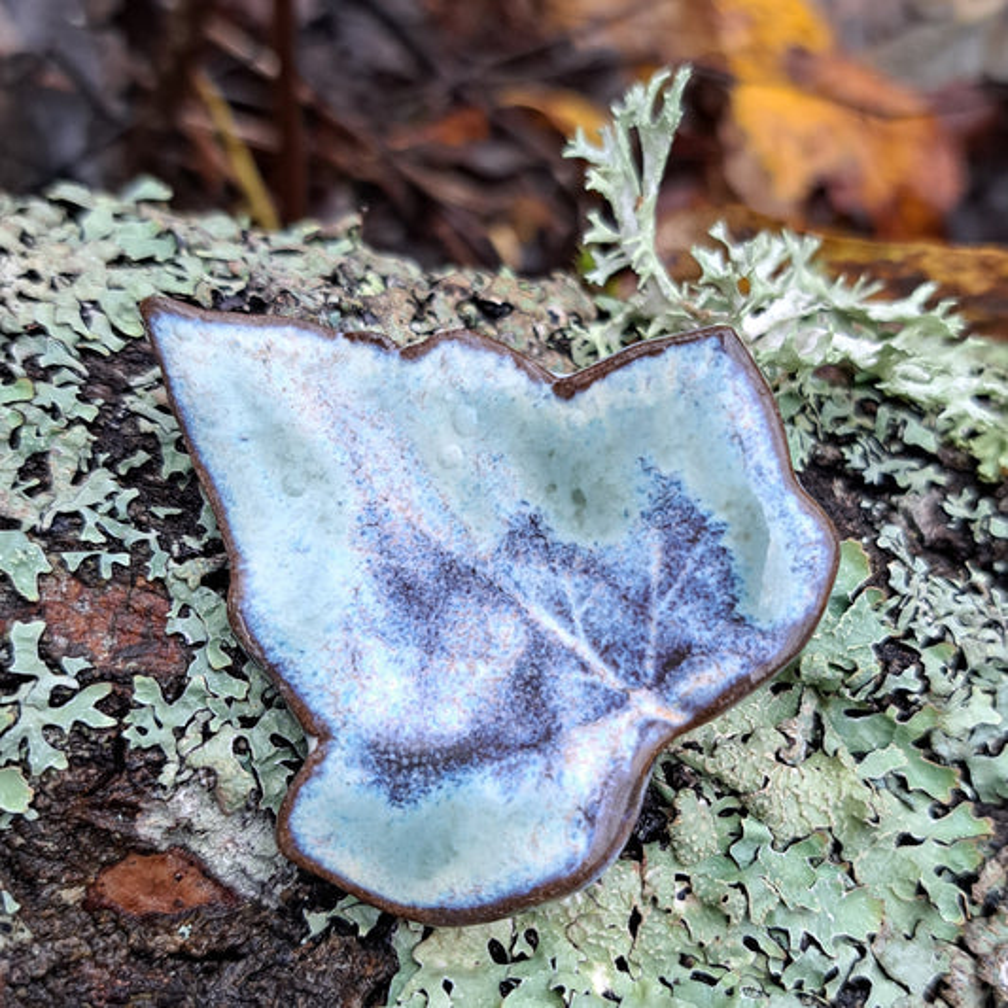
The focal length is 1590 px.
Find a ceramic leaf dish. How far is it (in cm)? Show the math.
Location: (490, 583)
Endpoints: (173, 401), (729, 702)
Size in pixels = √((729 - 173)² + (702 - 401)²) = 632 px
Real size ≈ 6.2 cm
Distance from the camera = focal length × real size / size in pixels = 1590 × 6.2 / 632 = 15.6 cm
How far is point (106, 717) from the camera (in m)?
0.155
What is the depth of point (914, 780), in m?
0.169
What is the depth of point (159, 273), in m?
0.176
